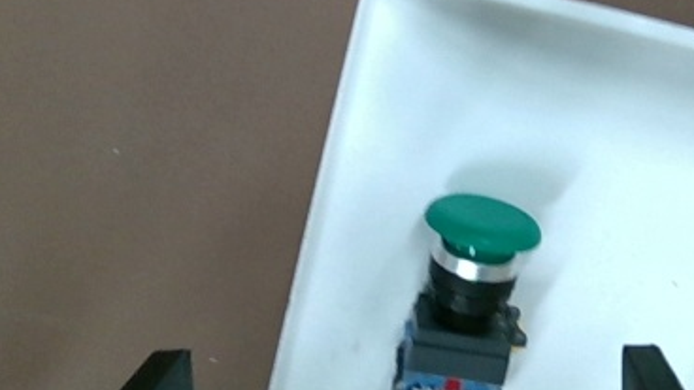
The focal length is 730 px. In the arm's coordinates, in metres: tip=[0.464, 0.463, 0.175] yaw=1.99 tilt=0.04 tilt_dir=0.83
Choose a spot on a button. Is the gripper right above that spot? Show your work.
Button: pixel (466, 319)
Where the gripper would land: (416, 228)
Error right in the image ≈ 0.016 m
Error up in the image ≈ -0.023 m
Image right, in the arm's axes = (cos(yaw), sin(yaw)) = (cos(1.99), sin(1.99)) = (-0.407, 0.913)
Image up, in the arm's axes = (-sin(yaw), cos(yaw)) = (-0.913, -0.407)
Move = error right · image right + error up · image up = 0.016 · (-0.407, 0.913) + (-0.023) · (-0.913, -0.407) = (0.014, 0.024) m
New position = tip + move = (0.464, 0.463) + (0.014, 0.024) = (0.478, 0.487) m
Length of the move = √(0.014² + 0.024²) = 0.028 m
Lined up (within 0.02 m)? 0.028 ≥ 0.02, so no
